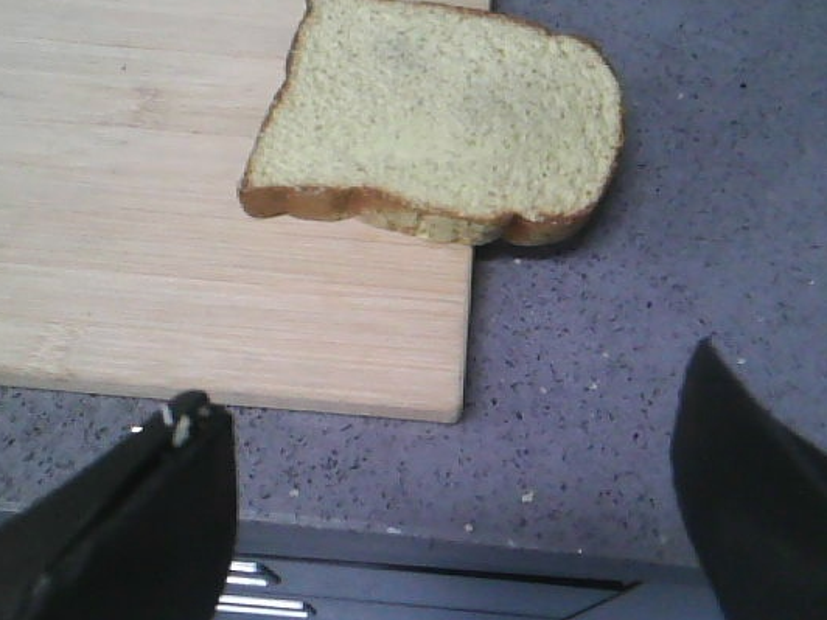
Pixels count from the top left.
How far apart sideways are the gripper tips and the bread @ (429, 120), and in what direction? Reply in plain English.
To be in line with the bread @ (429, 120), the fingertips should slide 0.006 m to the left.

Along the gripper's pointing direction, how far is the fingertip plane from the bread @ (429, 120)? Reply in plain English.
Ignoring sideways offset, the bread @ (429, 120) is ahead of the fingertips along the tool axis by 0.203 m.

